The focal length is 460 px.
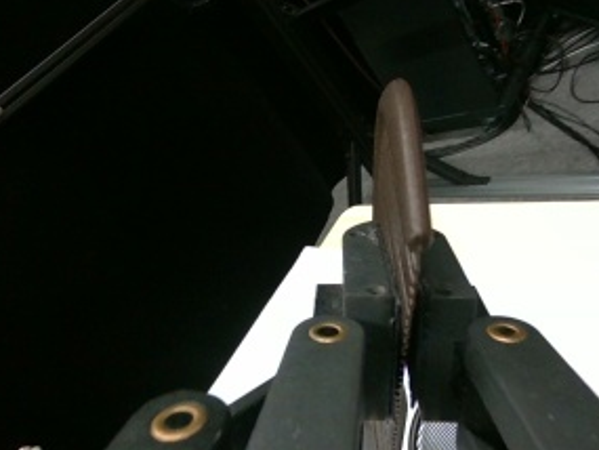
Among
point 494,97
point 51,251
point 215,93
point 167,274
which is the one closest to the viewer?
point 51,251

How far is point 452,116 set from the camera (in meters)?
1.630

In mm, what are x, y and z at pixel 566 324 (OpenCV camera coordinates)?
(208, 78, 334)

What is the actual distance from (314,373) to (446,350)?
1.07 inches

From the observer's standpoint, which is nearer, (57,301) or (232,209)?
(57,301)

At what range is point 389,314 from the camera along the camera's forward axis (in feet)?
0.255

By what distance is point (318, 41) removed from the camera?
1.392 m

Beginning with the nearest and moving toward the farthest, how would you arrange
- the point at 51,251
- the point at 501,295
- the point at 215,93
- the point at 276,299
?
the point at 501,295 < the point at 276,299 < the point at 51,251 < the point at 215,93

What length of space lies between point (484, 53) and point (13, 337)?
5.155ft

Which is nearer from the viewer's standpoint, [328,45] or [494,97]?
[328,45]

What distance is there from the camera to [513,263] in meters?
0.430

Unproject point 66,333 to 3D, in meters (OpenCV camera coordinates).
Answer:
(-0.534, 0.251, 1.112)

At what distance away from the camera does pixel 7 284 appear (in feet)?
3.410

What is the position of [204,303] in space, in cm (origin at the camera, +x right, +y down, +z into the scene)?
(-26.7, 22.7, 134.7)

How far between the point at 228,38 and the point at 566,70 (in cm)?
118.0

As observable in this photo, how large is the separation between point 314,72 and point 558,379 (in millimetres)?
1412

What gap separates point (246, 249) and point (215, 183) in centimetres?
22.4

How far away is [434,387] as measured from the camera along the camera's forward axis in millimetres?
79

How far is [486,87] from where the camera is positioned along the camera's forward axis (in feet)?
4.914

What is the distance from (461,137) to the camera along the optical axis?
1.663 metres

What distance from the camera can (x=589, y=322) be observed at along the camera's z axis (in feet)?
1.058

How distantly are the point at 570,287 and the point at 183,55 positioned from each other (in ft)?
3.967
